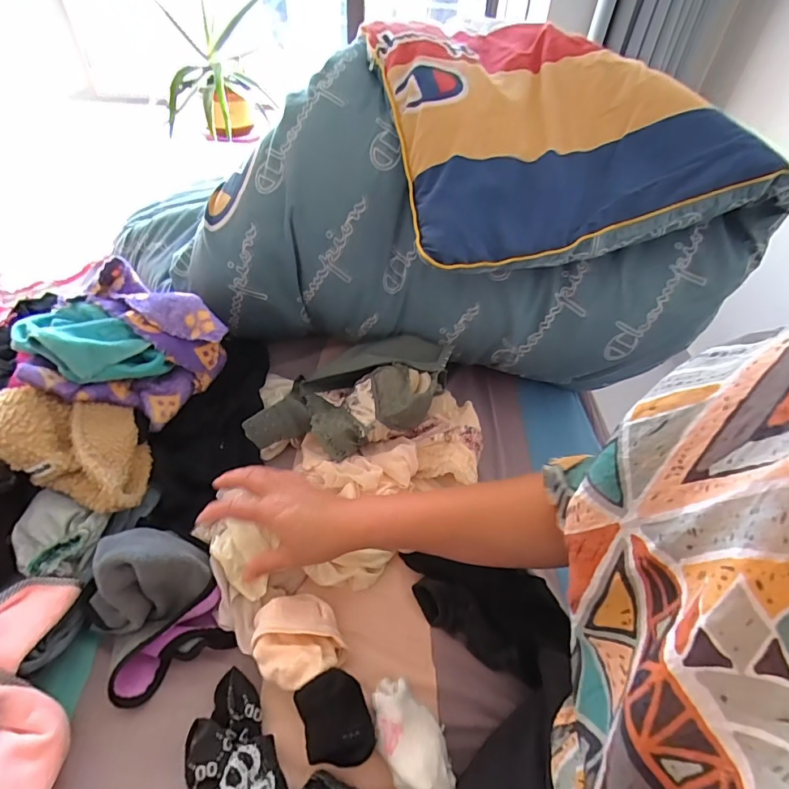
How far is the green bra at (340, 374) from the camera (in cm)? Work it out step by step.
Endpoints: (247, 439), (450, 354)
Actual size ≈ 31.1 cm
Size in pixels = √((450 - 247)² + (439 - 354)²) = 220 px
Focal length ≈ 450 px
Distance = focal length × actual size / size in pixels = 450 × 31.1 / 220 = 63.6 cm
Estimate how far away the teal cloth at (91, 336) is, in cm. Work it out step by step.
Endpoints: (11, 327), (172, 366)
Actual size ≈ 20.7 cm
Size in pixels = √((172 - 11)² + (366 - 327)²) = 166 px
Distance = focal length × actual size / size in pixels = 450 × 20.7 / 166 = 56.1 cm
